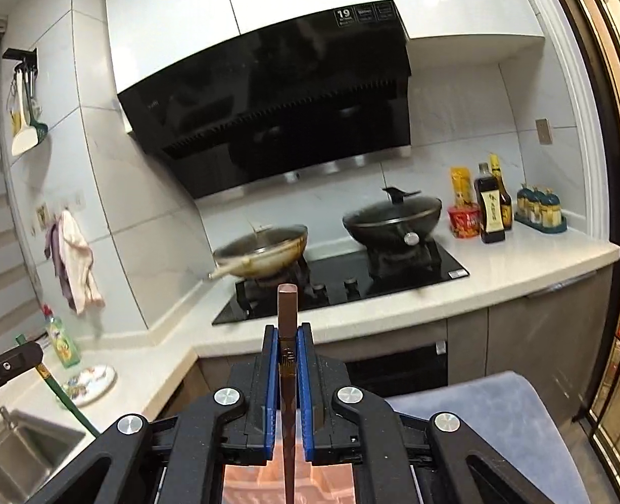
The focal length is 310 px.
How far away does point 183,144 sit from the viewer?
98.3cm

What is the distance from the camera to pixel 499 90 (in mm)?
1040

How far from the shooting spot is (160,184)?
3.398ft

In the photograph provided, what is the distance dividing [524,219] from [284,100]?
0.992 meters

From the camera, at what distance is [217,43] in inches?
28.44

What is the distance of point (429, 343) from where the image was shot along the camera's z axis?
0.744 metres

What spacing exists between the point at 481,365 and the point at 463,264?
11.91 inches

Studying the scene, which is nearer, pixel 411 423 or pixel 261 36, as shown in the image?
pixel 411 423

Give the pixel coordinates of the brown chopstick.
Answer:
(288, 424)

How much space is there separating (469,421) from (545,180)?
1044 mm

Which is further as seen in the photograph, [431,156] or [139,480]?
[431,156]

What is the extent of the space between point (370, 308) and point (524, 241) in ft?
1.996

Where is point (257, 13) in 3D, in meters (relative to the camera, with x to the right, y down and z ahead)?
(-0.137, -0.692, 0.707)

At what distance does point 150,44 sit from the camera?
0.748 meters

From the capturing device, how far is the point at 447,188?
3.892ft

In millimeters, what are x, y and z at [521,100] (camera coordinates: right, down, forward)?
(874, -615, 949)

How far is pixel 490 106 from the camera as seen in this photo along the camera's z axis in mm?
1067
